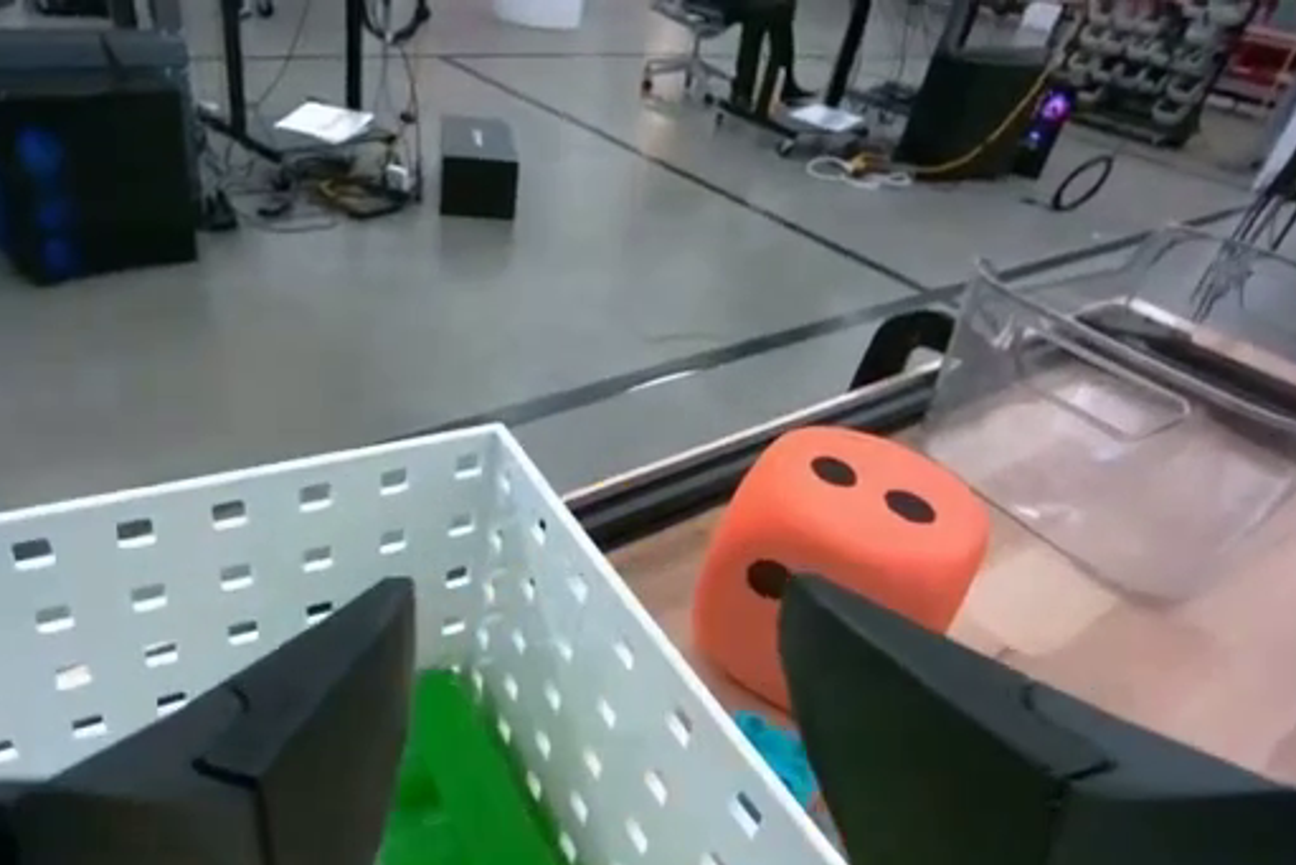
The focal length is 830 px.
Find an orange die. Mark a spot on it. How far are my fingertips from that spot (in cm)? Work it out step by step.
Where the fingertips would meet: pixel (606, 608), depth ≈ 11.0 cm
Orange die: pixel (853, 511), depth ≈ 27.6 cm
Forward = object depth - fingertip depth = 27.6 - 11.0 = 16.6 cm
Right of the fingertips ≈ 9.8 cm
Down from the fingertips ≈ -0.3 cm
Distance = √(forward² + right² + down²) = √(16.6² + 9.8² + (-0.3)²) = 19.3 cm
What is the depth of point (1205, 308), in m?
0.562
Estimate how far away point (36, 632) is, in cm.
18.5
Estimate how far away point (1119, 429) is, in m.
0.366
